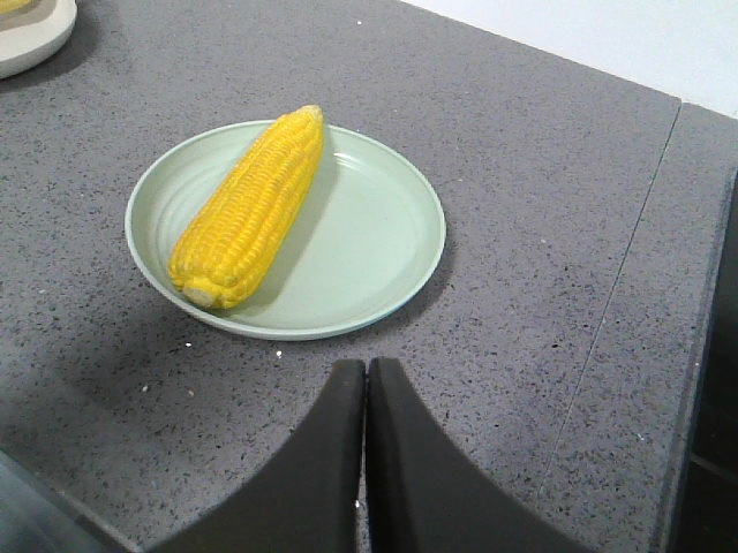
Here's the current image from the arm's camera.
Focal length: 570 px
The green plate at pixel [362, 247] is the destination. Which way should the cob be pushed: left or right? Right.
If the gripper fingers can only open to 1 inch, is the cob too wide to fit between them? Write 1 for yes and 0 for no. 1
